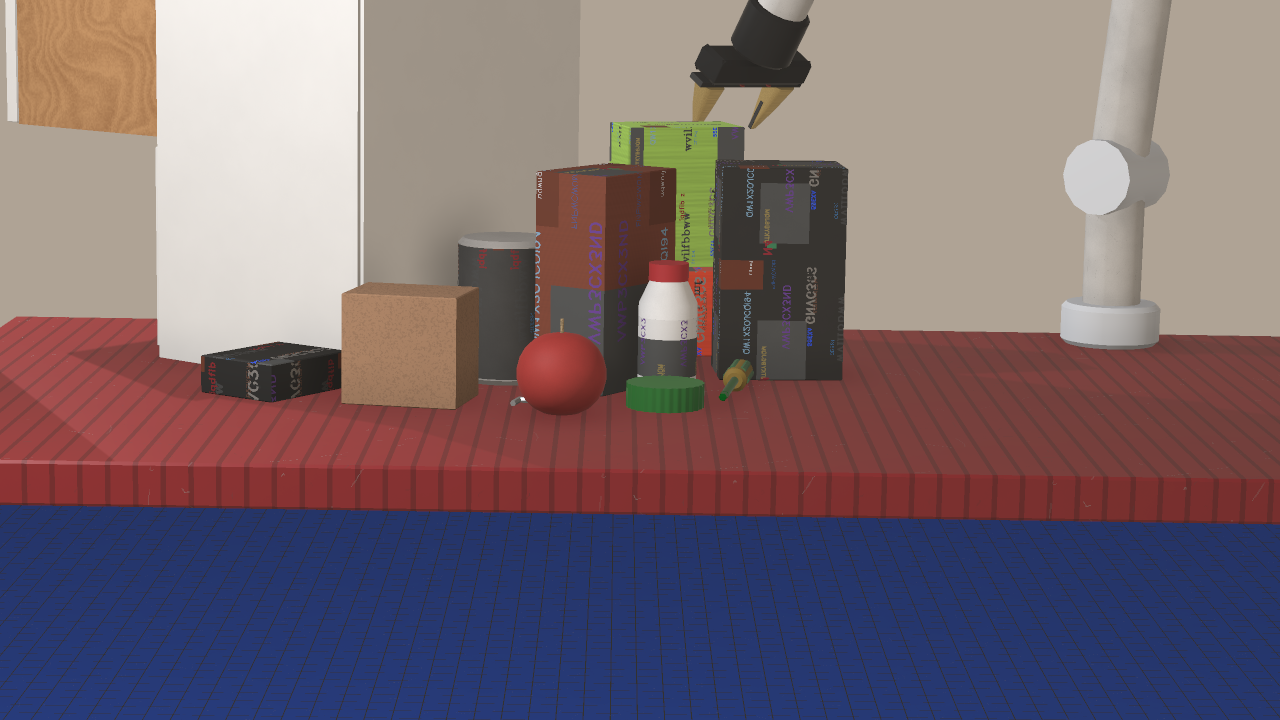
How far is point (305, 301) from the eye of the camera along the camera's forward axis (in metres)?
2.104

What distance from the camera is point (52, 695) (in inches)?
165.25

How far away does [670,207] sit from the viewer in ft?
6.940

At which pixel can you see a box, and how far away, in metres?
(409, 345), 2.000 metres

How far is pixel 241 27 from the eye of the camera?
2.111 meters

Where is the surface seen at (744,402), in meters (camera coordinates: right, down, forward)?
(0.077, 0.032, 2.053)

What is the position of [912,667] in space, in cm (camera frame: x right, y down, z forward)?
(43.6, 49.2, 443.5)

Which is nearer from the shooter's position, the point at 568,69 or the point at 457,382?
the point at 457,382

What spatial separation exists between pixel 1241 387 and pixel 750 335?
38.5cm

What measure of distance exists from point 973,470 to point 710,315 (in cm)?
47.8

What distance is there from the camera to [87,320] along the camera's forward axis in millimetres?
2395

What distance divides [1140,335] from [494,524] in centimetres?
317.2

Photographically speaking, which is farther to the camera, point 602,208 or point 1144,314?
point 1144,314

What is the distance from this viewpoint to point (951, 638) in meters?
4.616

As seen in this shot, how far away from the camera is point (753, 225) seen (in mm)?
2130

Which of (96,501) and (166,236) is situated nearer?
(96,501)

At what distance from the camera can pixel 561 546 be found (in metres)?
5.230

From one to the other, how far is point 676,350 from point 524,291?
0.420 ft
